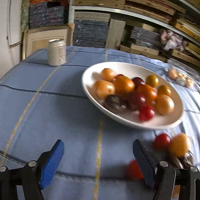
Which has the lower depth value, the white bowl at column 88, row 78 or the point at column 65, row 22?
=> the white bowl at column 88, row 78
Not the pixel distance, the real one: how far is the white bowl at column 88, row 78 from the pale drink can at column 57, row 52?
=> approximately 0.168 m
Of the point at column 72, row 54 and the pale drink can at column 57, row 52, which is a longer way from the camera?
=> the point at column 72, row 54
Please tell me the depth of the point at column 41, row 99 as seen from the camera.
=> approximately 0.230 m
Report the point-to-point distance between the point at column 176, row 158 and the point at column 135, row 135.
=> approximately 0.086 m
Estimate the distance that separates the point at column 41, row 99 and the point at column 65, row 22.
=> approximately 1.298 m
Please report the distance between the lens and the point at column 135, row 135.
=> approximately 0.191 m
